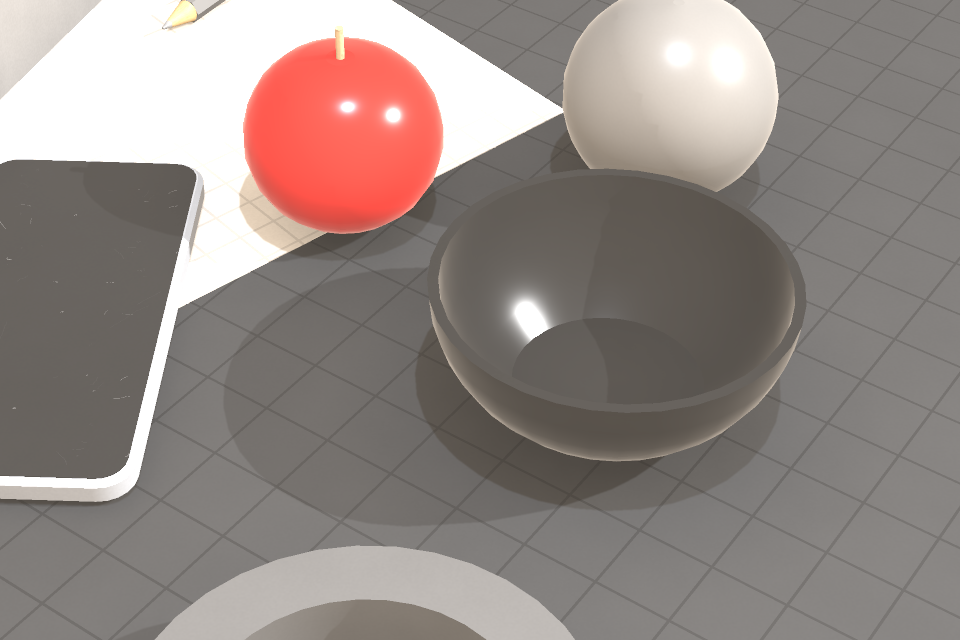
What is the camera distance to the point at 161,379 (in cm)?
51.8

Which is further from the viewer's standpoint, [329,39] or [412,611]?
[329,39]

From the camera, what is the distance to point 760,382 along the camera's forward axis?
0.465 metres

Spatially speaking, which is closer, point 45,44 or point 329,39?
point 329,39

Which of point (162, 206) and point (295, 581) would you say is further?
point (162, 206)

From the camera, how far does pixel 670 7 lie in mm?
546

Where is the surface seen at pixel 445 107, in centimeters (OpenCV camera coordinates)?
(-1.2, -7.2, 62.1)

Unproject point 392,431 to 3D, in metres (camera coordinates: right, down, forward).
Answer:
(-0.024, 0.031, 0.504)

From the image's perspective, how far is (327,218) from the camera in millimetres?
545

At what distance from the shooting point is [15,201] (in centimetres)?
56.5

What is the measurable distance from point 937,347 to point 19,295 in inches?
10.51

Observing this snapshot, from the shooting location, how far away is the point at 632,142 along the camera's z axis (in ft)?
1.787

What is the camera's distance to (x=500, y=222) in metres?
0.522

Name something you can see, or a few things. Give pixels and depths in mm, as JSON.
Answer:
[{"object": "ball", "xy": [671, 91], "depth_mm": 537}]

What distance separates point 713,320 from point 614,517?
7.4 cm

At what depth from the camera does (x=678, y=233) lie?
529 millimetres

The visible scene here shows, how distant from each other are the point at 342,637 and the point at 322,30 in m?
0.285

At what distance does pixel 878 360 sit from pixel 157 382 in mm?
206
